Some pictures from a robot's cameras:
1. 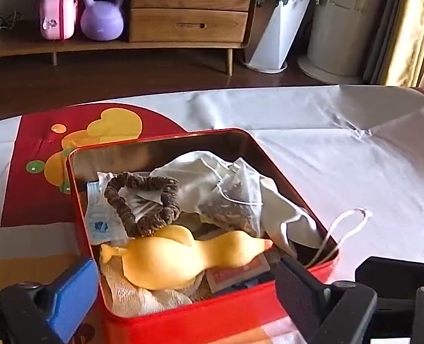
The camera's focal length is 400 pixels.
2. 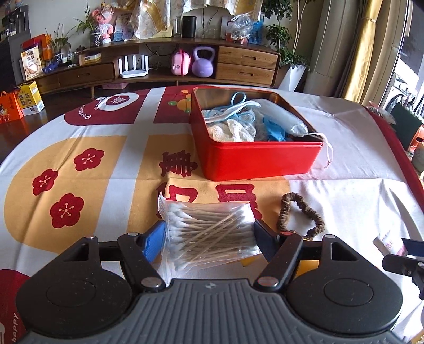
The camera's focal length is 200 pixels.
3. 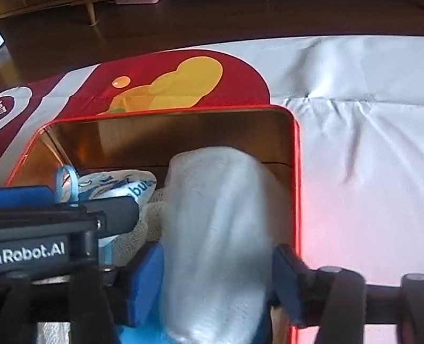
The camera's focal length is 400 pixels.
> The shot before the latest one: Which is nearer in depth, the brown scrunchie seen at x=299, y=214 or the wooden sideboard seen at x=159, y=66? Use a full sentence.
Checking the brown scrunchie seen at x=299, y=214 against the wooden sideboard seen at x=159, y=66, the one with less depth is the brown scrunchie.
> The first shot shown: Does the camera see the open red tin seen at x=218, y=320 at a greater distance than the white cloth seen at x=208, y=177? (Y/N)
N
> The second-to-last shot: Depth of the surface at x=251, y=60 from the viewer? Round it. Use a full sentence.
The surface at x=251, y=60 is at a depth of 133 centimetres.
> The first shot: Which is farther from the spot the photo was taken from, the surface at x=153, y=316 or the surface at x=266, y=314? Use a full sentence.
Measured from the camera, the farther of the surface at x=153, y=316 and the surface at x=266, y=314 is the surface at x=266, y=314.
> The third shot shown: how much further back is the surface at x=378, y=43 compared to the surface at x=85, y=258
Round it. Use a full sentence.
Along the optical axis, the surface at x=378, y=43 lies beyond the surface at x=85, y=258 by 22 centimetres.
